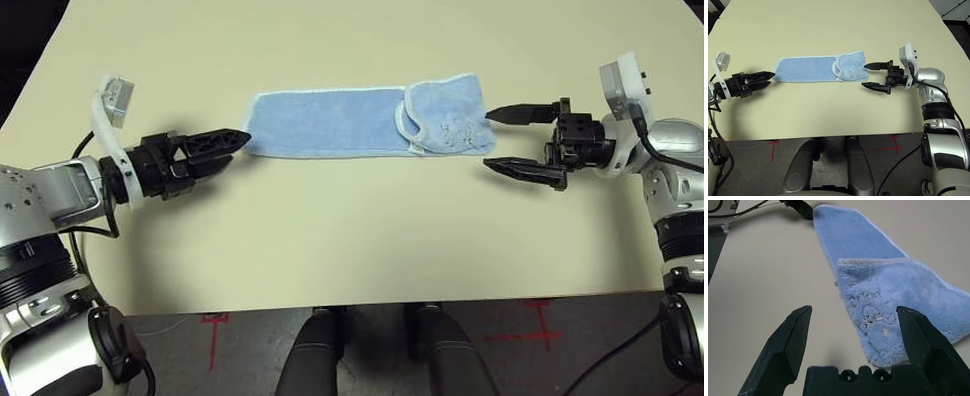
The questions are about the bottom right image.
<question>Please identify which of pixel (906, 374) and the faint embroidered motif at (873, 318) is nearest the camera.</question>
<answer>Pixel (906, 374)</answer>
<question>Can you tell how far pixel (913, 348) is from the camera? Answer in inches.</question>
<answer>Approx. 3.6 in</answer>
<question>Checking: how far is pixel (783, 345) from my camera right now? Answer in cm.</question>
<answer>Approx. 7.6 cm</answer>
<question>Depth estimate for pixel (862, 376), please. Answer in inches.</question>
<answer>Approx. 2.4 in</answer>
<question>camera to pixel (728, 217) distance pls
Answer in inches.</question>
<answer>Approx. 13.3 in</answer>
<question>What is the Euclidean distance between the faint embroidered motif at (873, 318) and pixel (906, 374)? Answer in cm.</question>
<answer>Approx. 9.4 cm</answer>
